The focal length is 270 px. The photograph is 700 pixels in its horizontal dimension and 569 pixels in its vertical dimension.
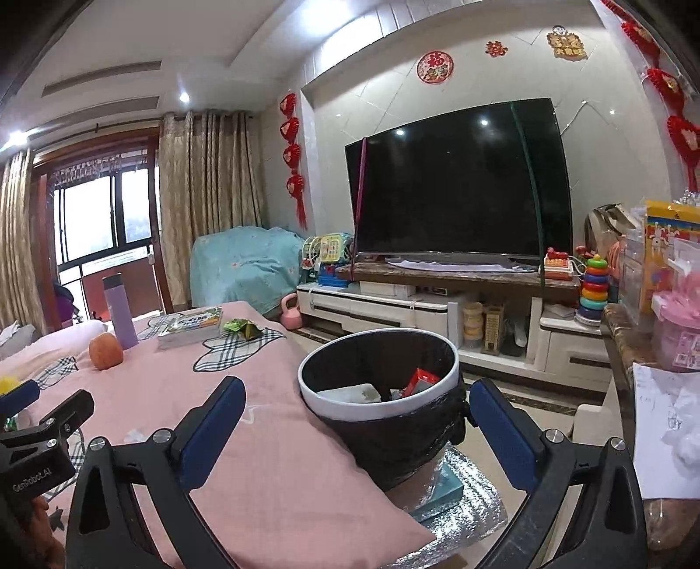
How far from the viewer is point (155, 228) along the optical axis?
2049mm

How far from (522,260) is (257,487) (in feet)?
4.06

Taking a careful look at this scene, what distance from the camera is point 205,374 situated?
382mm

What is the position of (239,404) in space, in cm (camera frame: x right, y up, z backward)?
(-4.9, -4.3, -10.0)

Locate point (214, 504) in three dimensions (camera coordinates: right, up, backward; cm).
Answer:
(-11.6, -16.8, -15.1)

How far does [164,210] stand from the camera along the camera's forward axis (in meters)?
1.96

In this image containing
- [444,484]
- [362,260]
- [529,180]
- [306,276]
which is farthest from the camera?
[306,276]

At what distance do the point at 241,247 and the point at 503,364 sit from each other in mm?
1973

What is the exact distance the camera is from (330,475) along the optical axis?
0.19m

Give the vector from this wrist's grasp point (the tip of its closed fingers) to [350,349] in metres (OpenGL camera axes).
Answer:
(-0.010, -0.039, -0.286)

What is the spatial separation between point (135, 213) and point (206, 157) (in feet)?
5.96

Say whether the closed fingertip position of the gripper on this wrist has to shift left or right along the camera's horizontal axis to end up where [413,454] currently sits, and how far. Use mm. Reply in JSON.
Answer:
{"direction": "right", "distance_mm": 59}

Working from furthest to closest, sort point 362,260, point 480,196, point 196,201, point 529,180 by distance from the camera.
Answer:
point 196,201 → point 362,260 → point 480,196 → point 529,180

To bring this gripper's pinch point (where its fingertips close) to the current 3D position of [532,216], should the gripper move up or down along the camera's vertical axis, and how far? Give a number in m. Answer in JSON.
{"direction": "up", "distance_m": 0.379}

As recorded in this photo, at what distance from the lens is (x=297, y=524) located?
0.469 feet

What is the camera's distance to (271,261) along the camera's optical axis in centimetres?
188.7

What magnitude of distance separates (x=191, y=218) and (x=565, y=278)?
2834 millimetres

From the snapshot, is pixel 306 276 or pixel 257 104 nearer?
pixel 306 276

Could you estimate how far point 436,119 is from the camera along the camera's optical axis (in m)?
1.05

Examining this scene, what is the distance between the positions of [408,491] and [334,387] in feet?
0.66

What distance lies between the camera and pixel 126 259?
279.4 centimetres

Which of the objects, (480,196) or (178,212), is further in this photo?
(178,212)

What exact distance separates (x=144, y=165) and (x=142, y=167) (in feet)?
0.14

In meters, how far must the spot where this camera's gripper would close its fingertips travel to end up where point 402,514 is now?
0.15

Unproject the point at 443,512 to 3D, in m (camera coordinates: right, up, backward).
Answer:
(0.148, -0.359, -0.334)

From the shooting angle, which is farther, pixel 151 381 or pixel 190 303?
pixel 190 303

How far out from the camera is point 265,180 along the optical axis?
102.99 inches
